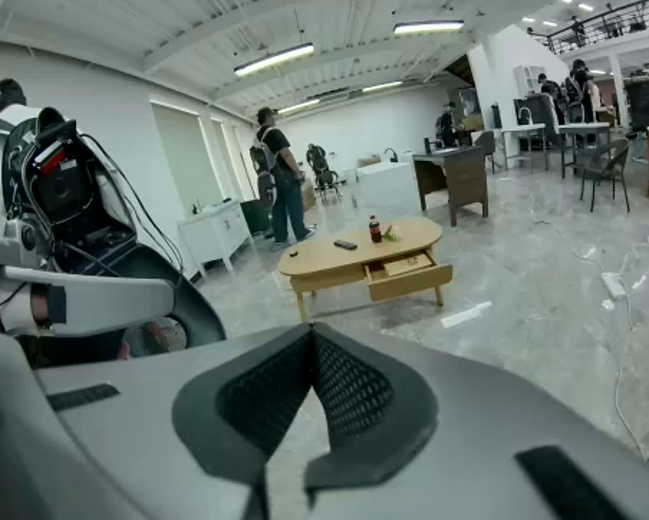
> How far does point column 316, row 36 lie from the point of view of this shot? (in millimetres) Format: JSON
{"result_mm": 2258}
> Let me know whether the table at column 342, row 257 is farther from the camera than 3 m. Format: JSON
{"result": false}
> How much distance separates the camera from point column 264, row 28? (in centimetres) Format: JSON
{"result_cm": 175}
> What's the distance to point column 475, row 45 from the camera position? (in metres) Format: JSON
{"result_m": 2.62}
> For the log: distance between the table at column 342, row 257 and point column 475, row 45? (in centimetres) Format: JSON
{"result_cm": 550}
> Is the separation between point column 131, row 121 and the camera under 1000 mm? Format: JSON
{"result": false}
